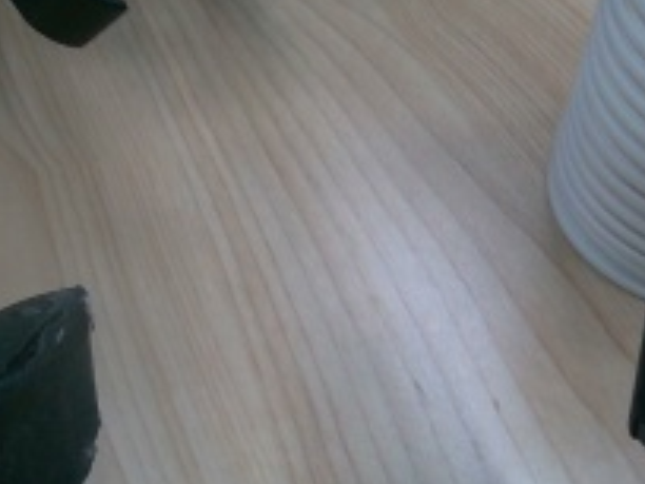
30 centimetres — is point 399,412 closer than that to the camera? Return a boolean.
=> True
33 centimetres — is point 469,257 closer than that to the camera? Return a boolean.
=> True
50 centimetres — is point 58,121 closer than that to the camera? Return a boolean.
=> True
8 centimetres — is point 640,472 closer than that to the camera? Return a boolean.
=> False
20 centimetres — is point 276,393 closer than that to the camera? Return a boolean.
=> True
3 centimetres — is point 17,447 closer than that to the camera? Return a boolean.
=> False
